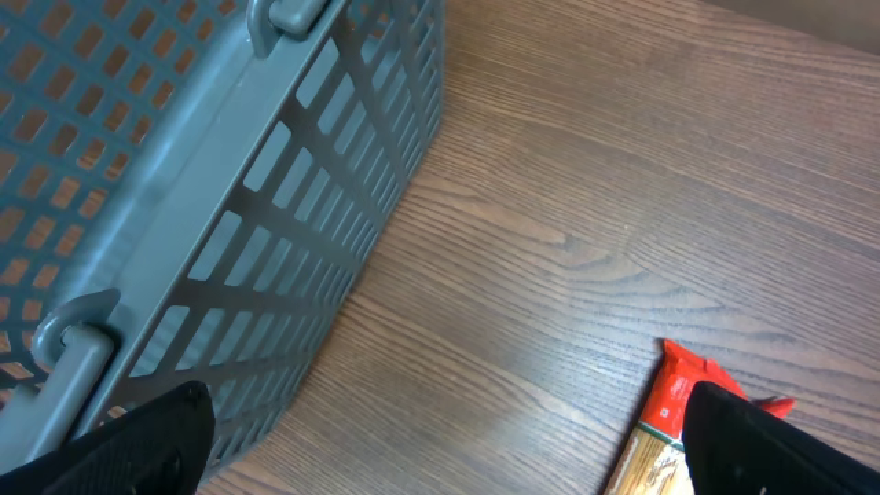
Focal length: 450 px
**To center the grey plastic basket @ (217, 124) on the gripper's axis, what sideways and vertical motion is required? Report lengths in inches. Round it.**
left by 3, up by 2

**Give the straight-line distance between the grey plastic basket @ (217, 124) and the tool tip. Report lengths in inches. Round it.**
4

